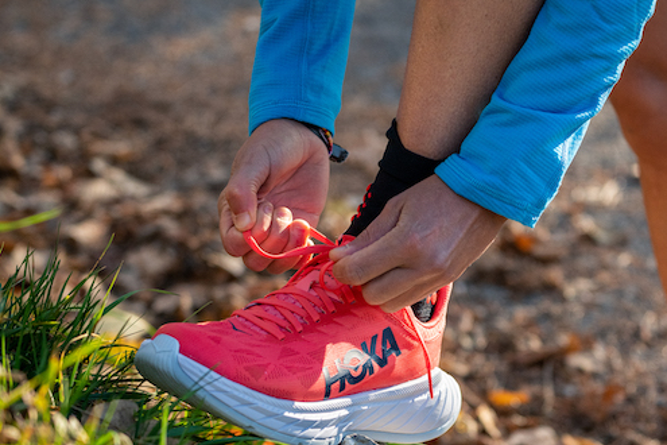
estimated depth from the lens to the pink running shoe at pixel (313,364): 0.777 metres
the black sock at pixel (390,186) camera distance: 0.797 metres
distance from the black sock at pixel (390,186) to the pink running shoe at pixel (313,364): 0.161 metres
